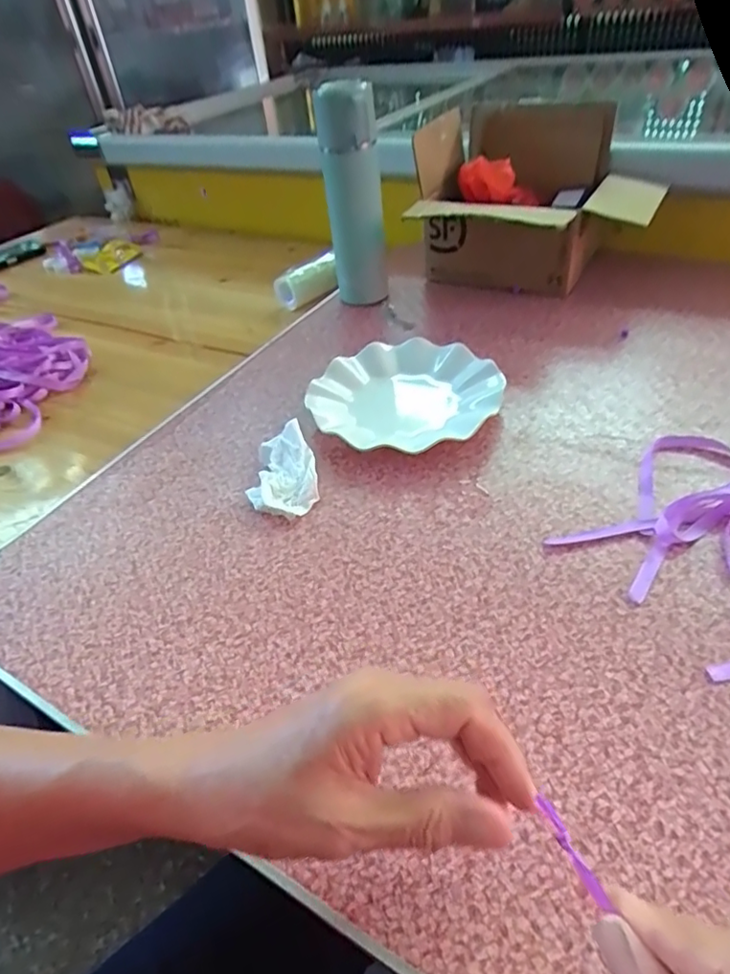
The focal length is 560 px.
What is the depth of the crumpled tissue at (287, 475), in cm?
49.5
